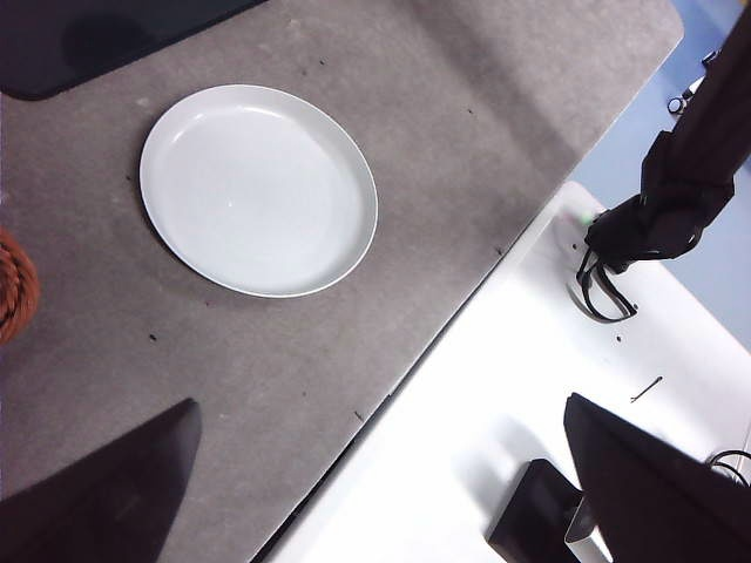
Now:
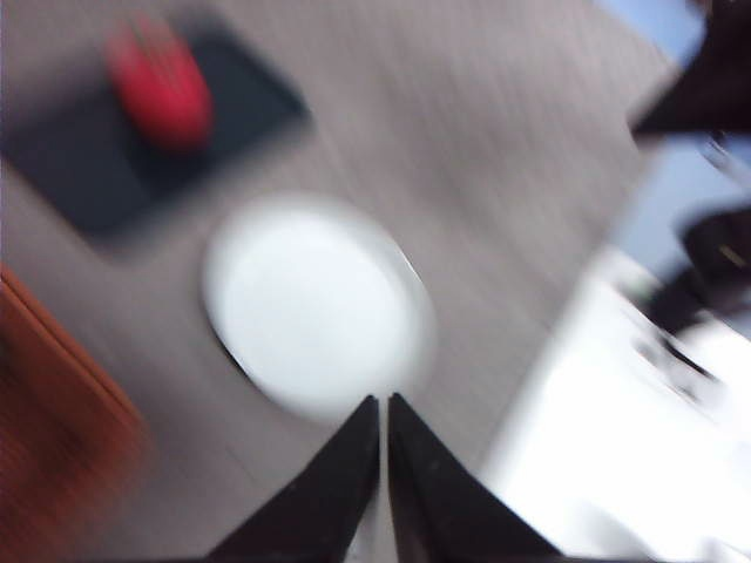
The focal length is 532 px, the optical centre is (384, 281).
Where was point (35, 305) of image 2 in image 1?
out of view
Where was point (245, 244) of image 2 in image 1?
[184, 114]
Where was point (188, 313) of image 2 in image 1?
[112, 184]
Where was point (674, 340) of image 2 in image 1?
[613, 273]
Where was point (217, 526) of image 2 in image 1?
[136, 413]
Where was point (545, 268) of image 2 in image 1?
[503, 186]
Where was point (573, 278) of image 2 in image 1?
[528, 200]
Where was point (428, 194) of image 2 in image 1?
[394, 89]
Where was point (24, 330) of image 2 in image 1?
out of view
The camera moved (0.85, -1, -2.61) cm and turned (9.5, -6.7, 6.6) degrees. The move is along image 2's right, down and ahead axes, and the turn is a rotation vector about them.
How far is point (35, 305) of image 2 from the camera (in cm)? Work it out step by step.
Same point in image 1: out of view, so can't triangulate
Depth ~ 35.1 cm
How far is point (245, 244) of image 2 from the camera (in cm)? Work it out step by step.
Same point in image 1: (184, 114)
Lens distortion: small
Without the rotation = (184, 114) rotated by (-9.5, 6.7, -6.6) degrees = (246, 230)
Shift in y = 230 - 244 = -14 px
Pixels from centre = 230 - 281 = -51 px
Depth = (focal length * move down - pixels from centre * move ahead) / shift = (532 * (-1) - (-51) * (-2.61)) / (-14) = (-532 - 133.11) / (-14) = -665.11 / (-14) = 47.5 cm
